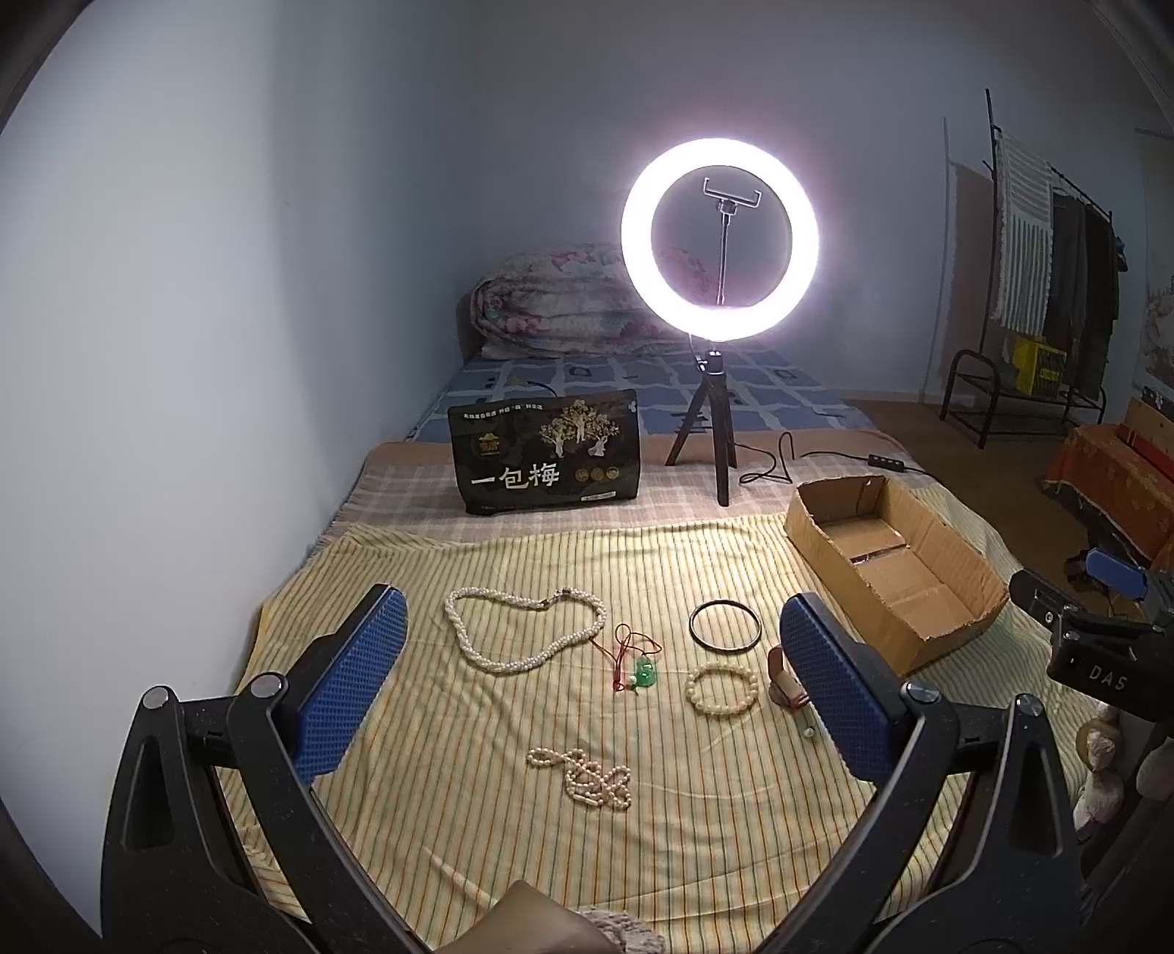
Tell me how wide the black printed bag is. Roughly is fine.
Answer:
approximately 14cm
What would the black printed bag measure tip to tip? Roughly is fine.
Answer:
approximately 24cm
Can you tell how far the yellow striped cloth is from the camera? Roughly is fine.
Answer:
approximately 24cm
